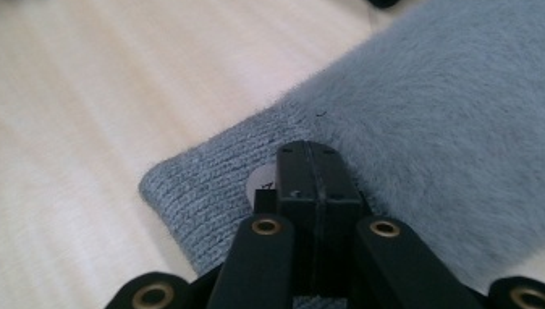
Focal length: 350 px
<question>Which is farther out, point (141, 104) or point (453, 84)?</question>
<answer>Point (141, 104)</answer>
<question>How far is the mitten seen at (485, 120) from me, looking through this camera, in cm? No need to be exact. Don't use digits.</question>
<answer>Twelve centimetres</answer>
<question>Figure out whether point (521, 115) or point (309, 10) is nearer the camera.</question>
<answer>Point (521, 115)</answer>
